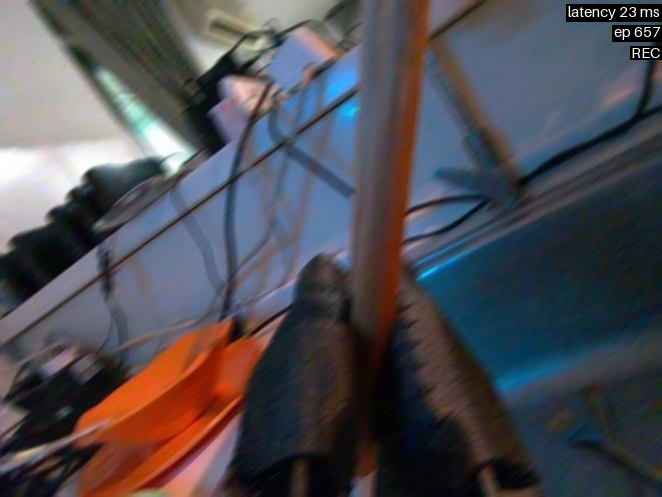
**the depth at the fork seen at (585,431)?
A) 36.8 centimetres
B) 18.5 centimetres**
A

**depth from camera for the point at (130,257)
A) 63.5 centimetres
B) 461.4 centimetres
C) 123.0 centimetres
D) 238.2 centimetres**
A

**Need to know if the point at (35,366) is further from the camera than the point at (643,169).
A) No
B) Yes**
B

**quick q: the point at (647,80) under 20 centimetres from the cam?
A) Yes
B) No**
B

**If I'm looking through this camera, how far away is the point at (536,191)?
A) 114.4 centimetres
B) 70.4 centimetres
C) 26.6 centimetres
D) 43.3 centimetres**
D

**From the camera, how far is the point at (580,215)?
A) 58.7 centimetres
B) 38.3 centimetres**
B

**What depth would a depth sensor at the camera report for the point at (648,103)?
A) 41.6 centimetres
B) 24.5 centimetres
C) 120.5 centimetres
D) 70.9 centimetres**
A

